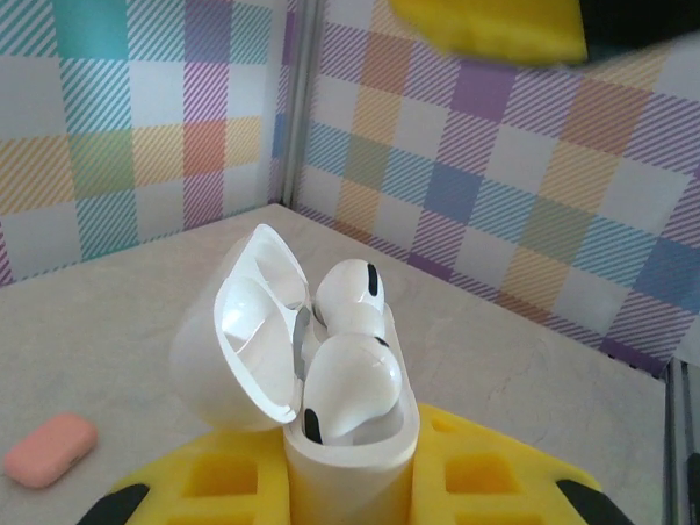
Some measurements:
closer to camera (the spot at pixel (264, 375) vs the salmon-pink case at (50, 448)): spot at pixel (264, 375)
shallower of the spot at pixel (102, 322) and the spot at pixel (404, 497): spot at pixel (404, 497)
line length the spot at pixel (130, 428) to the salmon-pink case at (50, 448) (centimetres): 6.5
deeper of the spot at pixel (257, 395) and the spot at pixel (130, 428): spot at pixel (130, 428)
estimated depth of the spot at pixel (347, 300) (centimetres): 9.2
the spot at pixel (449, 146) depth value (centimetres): 76.7
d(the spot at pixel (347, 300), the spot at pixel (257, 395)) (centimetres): 3.5
